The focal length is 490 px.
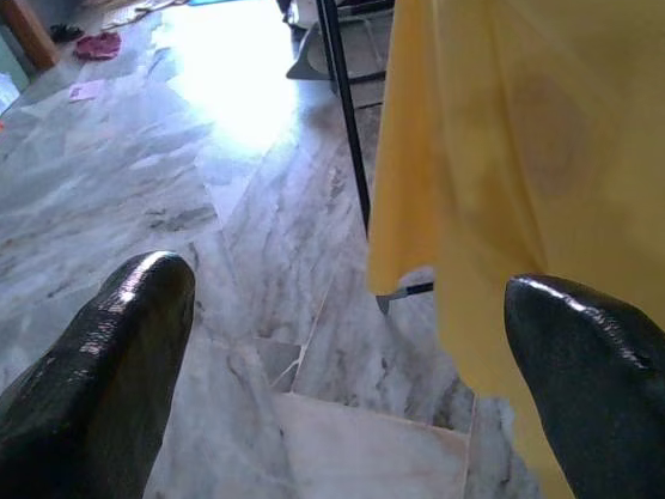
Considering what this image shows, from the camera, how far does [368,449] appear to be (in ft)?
2.55

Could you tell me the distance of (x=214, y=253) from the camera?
43.72 inches

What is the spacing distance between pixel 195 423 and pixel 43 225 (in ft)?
2.56

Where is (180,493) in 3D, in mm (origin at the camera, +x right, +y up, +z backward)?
(-246, -396, -775)

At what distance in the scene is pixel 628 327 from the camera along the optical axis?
7.1cm

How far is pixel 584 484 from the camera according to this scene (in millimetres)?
74

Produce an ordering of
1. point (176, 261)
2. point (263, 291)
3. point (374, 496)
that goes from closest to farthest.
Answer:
1. point (176, 261)
2. point (374, 496)
3. point (263, 291)

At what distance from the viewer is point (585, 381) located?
0.07 m

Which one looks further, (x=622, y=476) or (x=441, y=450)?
(x=441, y=450)

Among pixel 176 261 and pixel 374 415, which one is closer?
pixel 176 261

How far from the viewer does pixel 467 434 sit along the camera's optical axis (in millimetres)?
772

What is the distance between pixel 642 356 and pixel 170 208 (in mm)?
1265

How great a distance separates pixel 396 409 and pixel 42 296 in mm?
852

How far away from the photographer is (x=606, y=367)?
0.228 feet

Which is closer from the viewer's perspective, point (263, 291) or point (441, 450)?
point (441, 450)

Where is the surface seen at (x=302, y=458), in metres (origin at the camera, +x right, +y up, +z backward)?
(-0.049, -0.341, -0.783)

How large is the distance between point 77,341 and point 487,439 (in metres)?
0.80

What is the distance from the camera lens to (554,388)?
82 mm

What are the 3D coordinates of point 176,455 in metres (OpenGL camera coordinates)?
(-0.265, -0.351, -0.818)

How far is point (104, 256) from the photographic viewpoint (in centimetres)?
116.6

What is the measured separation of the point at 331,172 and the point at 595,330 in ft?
3.84

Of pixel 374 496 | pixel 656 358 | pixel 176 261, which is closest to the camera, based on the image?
pixel 656 358
